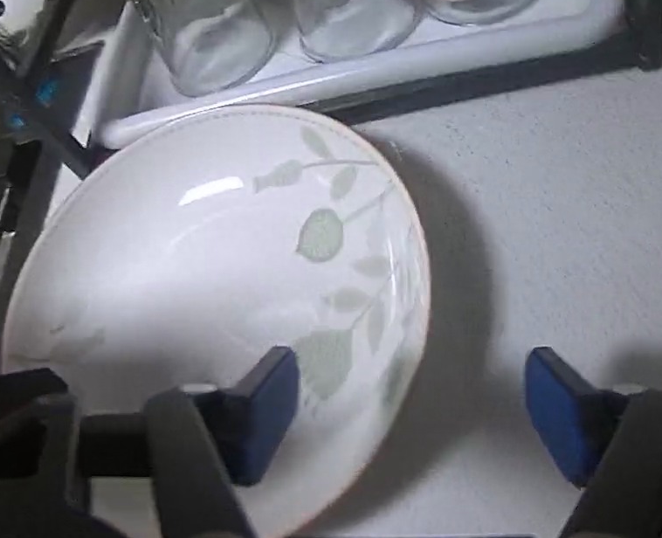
Measured from the camera, the surface at <137, 245> is twenty-nine centimetres away.
The z-distance from the camera to the surface at <238, 44> is thirty-two centimetres.
Between the surface at <62, 327> and the surface at <137, 245>, the distance is five centimetres.
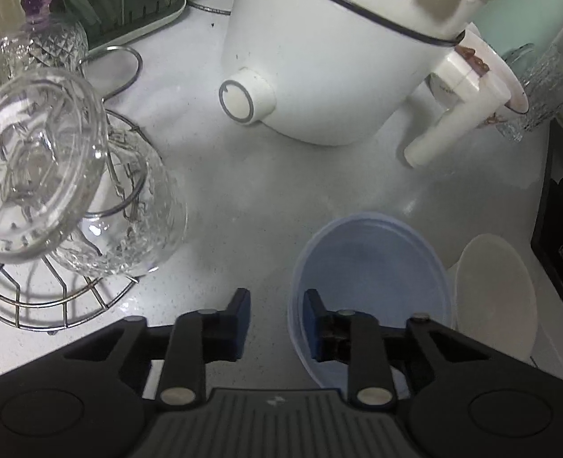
Measured from the camera, the surface at <342, 255> is twenty-two centimetres away.
The z-distance from the camera to the surface at <39, 264> is seventeen centimetres.
Between the surface at <39, 264> and the surface at <342, 255>, the distance is twenty centimetres.
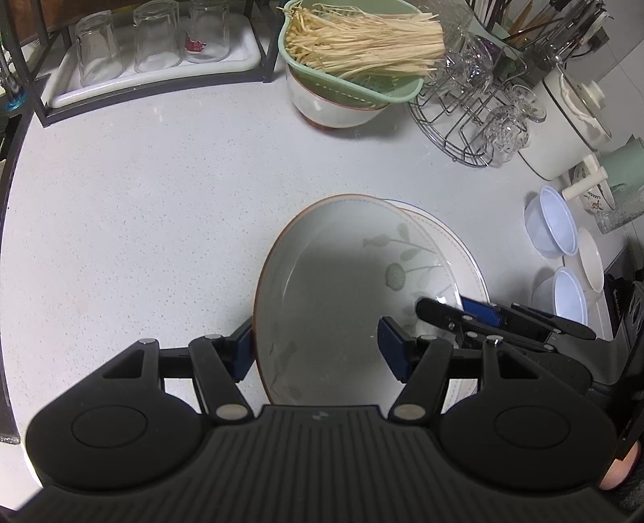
Measured from the camera, the surface at <181, 110> is twenty-seven centimetres away.
The z-distance from the camera to the surface at <75, 149> is twenty-two centimetres.
Between the surface at <181, 110> and the surface at <477, 97>, the distance is forty-two centimetres.
